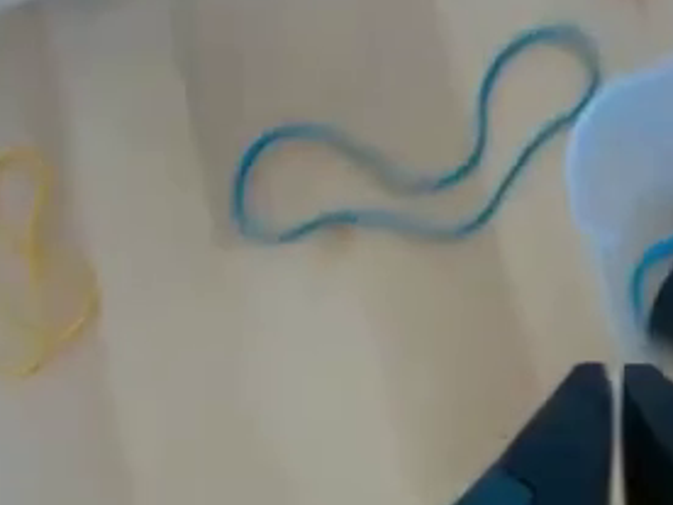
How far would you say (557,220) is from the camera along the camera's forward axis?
0.25 metres

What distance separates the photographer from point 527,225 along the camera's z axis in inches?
9.85

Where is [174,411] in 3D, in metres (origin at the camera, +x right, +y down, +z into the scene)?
(-0.051, 0.053, 0.278)

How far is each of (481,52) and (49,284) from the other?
0.17 m

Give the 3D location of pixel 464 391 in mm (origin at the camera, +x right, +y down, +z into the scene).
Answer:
(41, 44, 248)

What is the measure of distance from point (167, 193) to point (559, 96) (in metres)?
0.14

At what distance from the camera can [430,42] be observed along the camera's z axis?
0.887 feet

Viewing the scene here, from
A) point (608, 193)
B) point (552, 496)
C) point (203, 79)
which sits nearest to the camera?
point (552, 496)

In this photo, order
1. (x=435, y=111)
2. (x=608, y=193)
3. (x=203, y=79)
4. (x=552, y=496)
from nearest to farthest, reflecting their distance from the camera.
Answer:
1. (x=552, y=496)
2. (x=608, y=193)
3. (x=435, y=111)
4. (x=203, y=79)

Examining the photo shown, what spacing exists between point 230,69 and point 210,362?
102 mm

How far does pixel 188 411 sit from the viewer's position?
0.28 m

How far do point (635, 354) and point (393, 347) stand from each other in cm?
7.7

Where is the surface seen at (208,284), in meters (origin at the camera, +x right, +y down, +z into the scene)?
(-0.041, 0.011, 0.282)

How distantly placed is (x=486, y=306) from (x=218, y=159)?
0.11 meters

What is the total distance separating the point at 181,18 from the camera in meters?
0.30

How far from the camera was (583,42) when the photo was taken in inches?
9.99

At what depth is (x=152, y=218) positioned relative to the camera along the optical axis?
292 mm

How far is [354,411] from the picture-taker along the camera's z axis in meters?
0.26

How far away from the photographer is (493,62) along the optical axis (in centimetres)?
26.2

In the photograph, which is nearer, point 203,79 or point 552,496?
point 552,496

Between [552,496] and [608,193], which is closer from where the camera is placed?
[552,496]

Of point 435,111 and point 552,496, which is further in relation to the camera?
point 435,111
